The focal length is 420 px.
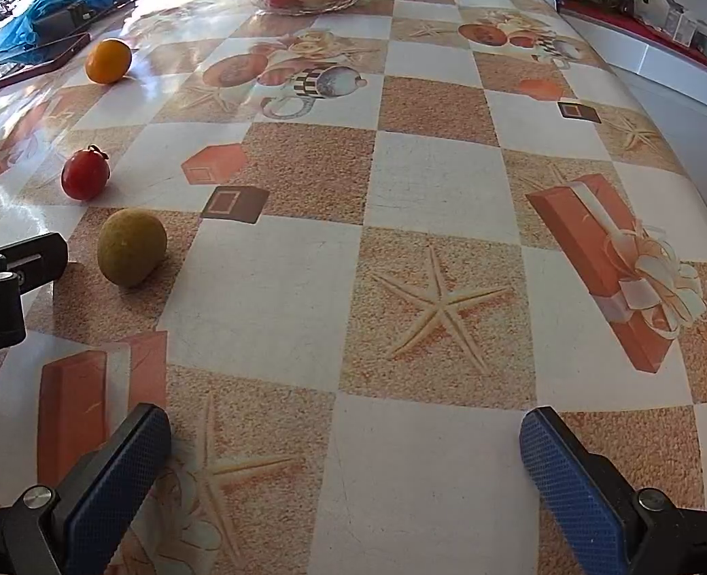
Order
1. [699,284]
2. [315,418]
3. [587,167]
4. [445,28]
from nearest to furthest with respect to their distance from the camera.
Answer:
[315,418], [699,284], [587,167], [445,28]

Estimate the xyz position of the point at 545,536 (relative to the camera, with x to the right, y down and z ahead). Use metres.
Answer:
(0.053, 0.068, 0.091)

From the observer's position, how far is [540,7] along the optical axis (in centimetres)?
35.2

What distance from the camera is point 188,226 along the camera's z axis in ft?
0.51

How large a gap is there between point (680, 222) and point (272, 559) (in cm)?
21.8

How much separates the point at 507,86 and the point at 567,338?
0.581 feet

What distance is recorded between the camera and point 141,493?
8.5cm

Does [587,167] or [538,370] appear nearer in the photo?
[538,370]

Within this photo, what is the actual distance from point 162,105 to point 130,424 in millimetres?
196

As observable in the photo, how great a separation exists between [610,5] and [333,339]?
7.108 feet

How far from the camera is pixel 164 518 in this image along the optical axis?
93mm

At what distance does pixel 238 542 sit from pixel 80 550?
4.5 cm

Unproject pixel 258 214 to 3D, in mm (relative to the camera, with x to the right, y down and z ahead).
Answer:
(-37, -28, 158)

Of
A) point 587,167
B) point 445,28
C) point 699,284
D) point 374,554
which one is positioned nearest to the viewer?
point 374,554

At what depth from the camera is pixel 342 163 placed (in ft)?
0.58

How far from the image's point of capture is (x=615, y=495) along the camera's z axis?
0.215 feet

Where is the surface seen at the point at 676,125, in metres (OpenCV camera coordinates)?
(1.383, -0.686, 1.297)

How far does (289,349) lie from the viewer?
0.411ft

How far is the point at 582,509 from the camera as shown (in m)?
0.07

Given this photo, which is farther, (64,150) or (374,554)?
(64,150)

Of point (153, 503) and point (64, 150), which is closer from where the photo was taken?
point (153, 503)

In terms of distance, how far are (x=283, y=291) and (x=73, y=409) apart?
82 millimetres

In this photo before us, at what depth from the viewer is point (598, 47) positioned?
1394 mm
